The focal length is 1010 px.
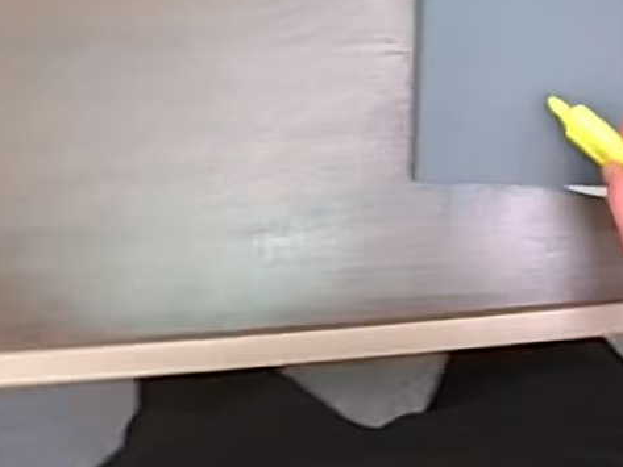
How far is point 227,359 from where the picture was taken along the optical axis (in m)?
0.745

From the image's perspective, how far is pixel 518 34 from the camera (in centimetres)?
69.0

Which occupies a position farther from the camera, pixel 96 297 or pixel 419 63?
pixel 96 297

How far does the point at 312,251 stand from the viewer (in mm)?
732

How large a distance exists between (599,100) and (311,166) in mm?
210

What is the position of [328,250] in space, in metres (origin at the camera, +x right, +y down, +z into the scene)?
(0.014, 0.012, 0.729)

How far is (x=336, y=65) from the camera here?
71.8 cm

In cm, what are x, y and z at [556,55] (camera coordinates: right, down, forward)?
(17.1, -12.6, 69.0)

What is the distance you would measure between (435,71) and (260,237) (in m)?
0.171

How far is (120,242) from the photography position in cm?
76.2

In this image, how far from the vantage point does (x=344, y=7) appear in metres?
0.714

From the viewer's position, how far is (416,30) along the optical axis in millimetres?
691

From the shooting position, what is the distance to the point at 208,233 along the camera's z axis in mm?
747

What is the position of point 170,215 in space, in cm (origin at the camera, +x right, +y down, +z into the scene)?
(-9.5, -1.4, 75.2)

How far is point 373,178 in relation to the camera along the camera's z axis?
717mm

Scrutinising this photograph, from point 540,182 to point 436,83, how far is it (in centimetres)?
10.4

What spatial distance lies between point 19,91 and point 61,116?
33mm

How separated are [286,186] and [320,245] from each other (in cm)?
4.8

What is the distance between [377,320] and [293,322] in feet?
0.196
